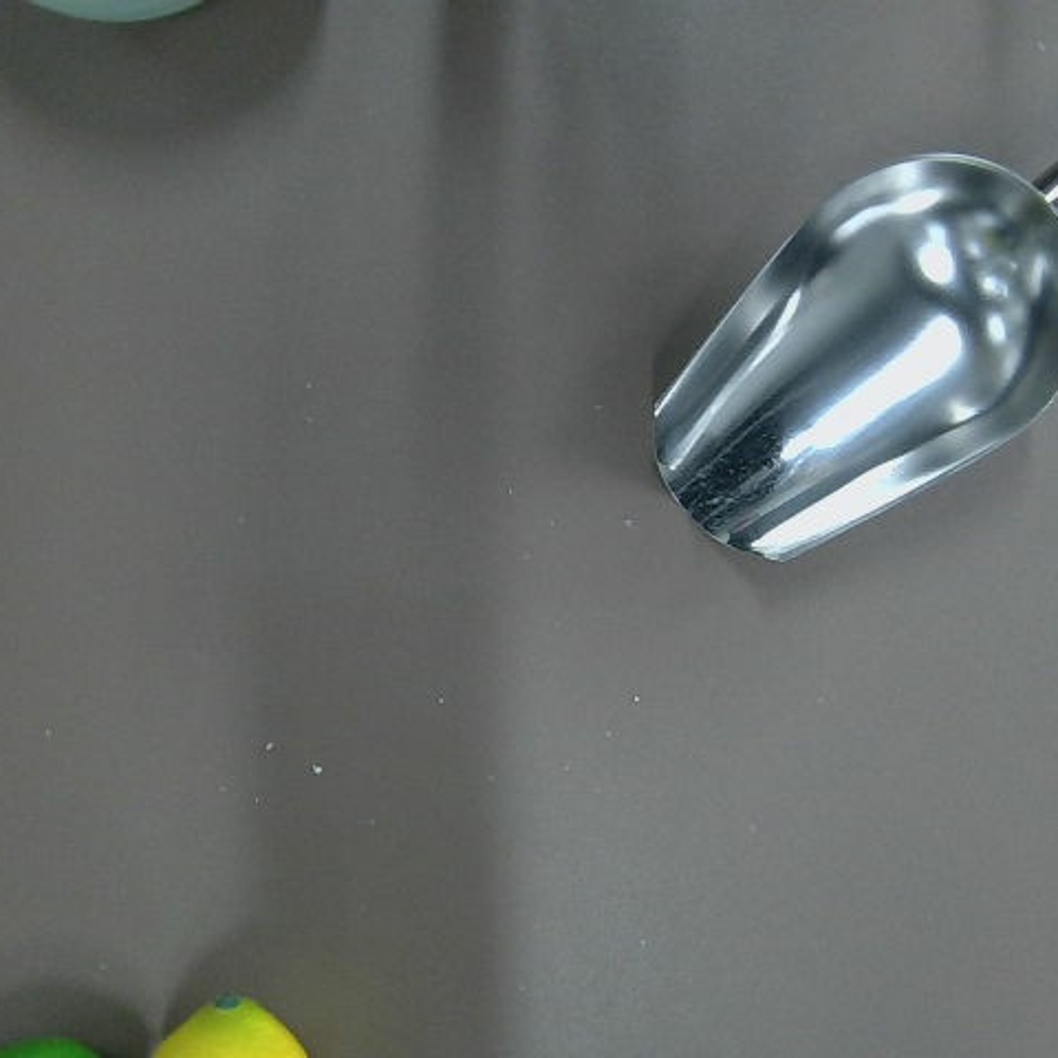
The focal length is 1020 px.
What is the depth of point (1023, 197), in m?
0.33
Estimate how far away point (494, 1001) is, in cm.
36.9
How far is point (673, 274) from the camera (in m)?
0.37
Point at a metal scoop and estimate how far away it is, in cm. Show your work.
Position in the image: (865, 351)
Endpoints: (921, 157), (1055, 397)
Size in the image = √((1055 − 921)² + (397 − 157)²) = 275 px
Actual size ≈ 9.0 cm
Depth = focal length × actual size / size in the image = 1020 × 9.0 / 275 = 33.4 cm
